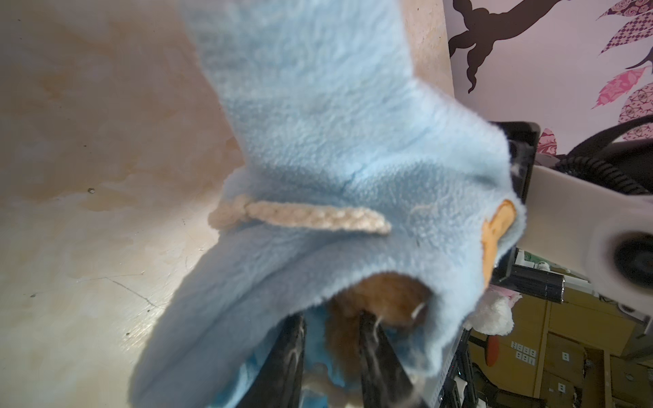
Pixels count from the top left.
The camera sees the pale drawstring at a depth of 7 cm.
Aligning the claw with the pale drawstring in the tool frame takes 1 cm to the right and 5 cm up.
